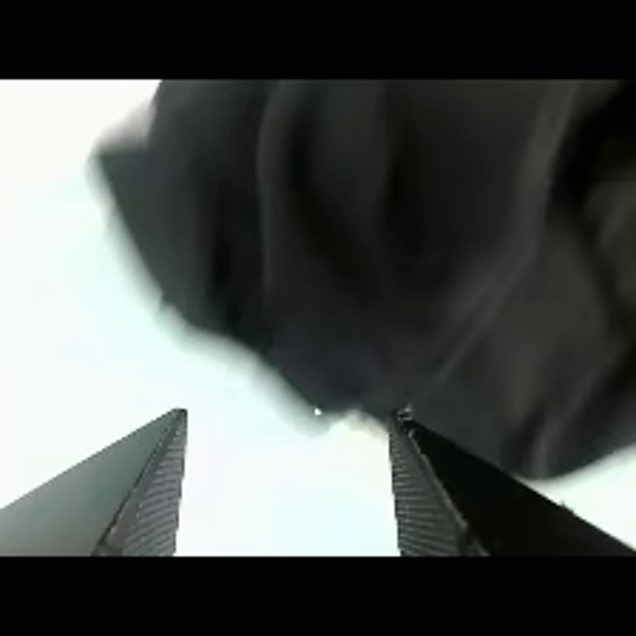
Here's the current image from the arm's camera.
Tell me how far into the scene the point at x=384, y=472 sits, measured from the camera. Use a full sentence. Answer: Relative to the camera, the point at x=384, y=472 sits at a depth of 289mm.
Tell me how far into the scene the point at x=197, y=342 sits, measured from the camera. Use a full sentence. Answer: Relative to the camera, the point at x=197, y=342 sits at a depth of 233mm.
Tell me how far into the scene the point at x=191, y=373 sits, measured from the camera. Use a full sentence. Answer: Relative to the camera, the point at x=191, y=373 sits at a depth of 236mm.
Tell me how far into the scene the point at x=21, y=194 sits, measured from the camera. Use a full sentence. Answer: Relative to the camera, the point at x=21, y=194 sits at a depth of 194mm.
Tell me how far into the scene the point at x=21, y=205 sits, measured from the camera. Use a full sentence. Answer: Relative to the camera, the point at x=21, y=205 sits at a depth of 196mm.
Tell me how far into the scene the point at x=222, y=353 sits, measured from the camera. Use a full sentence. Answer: Relative to the camera, the point at x=222, y=353 sits at a depth of 238mm.
